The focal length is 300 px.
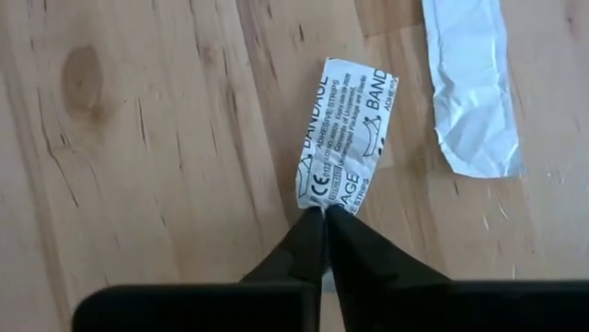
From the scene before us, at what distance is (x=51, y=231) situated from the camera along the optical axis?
85mm

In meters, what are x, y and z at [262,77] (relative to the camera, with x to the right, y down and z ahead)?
(-0.010, -0.024, 0.080)

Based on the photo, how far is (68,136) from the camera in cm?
8.3

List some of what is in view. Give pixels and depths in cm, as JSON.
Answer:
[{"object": "wooden table", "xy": [138, 138], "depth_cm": 8.3}, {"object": "plain white sachet", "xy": [471, 88], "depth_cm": 8.1}, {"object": "small printed bandage sachet", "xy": [345, 136], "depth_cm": 8.2}]

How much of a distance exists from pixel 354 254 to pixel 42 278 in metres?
0.090

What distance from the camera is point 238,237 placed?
83mm

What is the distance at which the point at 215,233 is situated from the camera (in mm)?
83

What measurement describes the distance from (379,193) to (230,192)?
4.1 cm

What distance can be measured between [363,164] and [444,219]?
2.8cm

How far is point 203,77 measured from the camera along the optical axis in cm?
8.1

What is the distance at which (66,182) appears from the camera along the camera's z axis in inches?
3.29

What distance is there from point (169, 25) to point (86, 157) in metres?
0.044

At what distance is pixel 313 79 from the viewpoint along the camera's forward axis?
8.1 centimetres

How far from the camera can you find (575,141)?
8.5cm

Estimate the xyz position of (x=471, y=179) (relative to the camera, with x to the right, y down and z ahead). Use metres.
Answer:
(0.048, 0.004, 0.083)
